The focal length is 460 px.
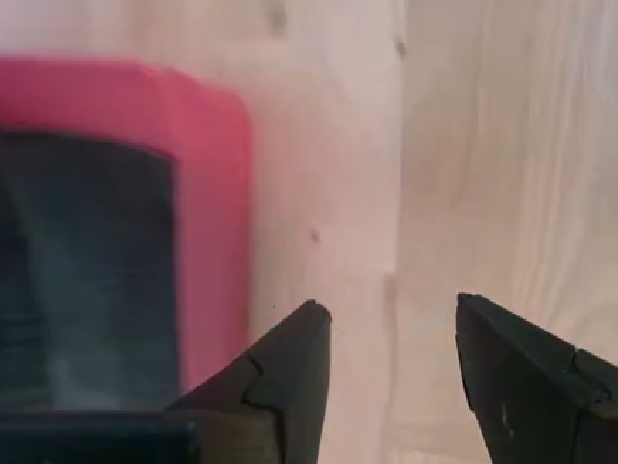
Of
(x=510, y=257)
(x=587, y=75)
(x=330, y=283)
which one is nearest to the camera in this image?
(x=587, y=75)

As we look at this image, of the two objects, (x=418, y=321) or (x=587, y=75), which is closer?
(x=587, y=75)

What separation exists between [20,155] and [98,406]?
11.0 centimetres

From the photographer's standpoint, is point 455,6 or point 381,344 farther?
point 381,344

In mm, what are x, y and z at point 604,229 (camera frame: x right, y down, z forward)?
(113, -1, 165)

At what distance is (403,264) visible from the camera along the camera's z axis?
0.192m

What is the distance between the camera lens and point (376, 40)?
0.170m

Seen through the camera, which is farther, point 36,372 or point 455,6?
point 36,372

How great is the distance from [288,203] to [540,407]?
145 mm

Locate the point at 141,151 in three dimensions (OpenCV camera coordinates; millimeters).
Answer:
(-70, -34, 198)

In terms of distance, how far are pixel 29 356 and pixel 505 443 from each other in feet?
0.638

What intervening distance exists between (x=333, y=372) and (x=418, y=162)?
106mm

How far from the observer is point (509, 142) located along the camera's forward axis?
0.166 metres

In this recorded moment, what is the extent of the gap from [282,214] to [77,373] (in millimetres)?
111

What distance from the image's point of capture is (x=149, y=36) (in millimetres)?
194

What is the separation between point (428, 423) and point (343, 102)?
0.493 ft

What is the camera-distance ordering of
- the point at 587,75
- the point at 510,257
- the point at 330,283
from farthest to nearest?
the point at 330,283 > the point at 510,257 > the point at 587,75

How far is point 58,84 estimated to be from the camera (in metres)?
0.212

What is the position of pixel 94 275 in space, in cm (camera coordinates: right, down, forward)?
(-8.9, 1.8, 19.9)

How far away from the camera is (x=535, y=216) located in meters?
0.171

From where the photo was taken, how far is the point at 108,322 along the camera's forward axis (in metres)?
0.202

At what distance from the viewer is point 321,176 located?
0.191 metres

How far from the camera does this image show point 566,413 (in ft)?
0.193
